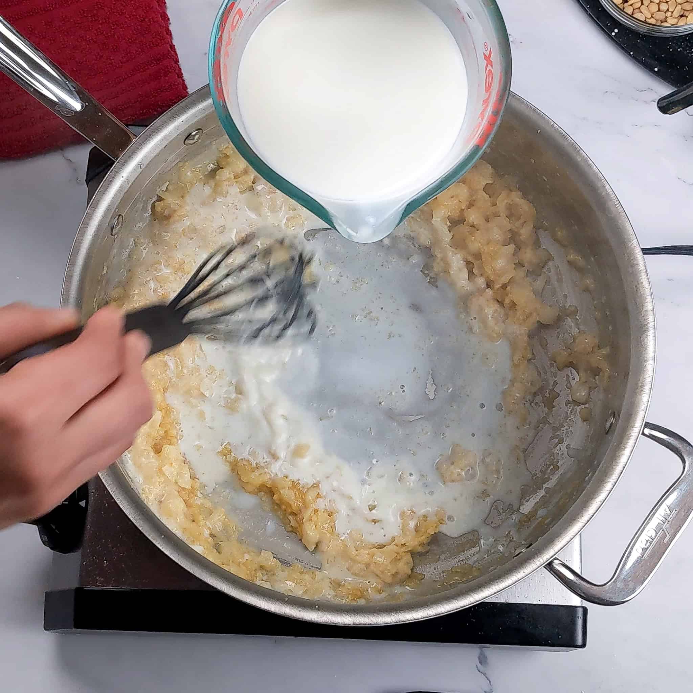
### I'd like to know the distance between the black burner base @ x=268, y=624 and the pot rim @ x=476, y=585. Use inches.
4.7

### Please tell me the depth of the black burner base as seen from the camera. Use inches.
21.8

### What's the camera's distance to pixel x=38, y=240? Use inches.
25.1

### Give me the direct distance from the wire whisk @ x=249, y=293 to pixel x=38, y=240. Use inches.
5.3

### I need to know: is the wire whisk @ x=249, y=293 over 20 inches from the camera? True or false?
true

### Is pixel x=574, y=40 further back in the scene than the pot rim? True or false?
true

